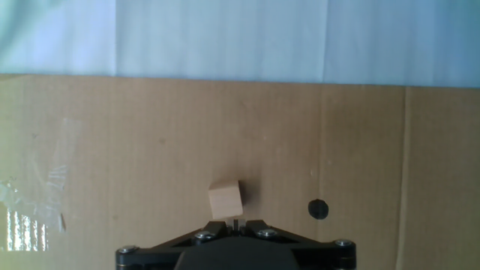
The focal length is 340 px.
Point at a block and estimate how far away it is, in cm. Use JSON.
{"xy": [223, 190], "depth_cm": 34.3}
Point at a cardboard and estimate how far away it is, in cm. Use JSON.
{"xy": [367, 147], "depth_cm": 35.6}
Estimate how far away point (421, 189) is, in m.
0.359
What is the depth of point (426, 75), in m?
0.358
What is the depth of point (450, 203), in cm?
36.0
